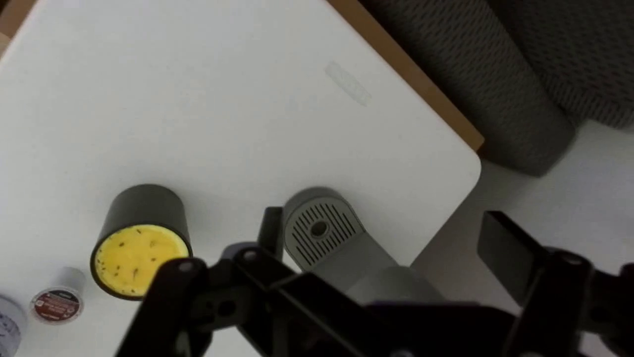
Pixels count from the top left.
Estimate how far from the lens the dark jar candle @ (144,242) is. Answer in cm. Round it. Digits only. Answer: 35
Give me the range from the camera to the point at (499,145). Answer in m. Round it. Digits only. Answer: 0.70
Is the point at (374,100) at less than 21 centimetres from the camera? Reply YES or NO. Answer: NO
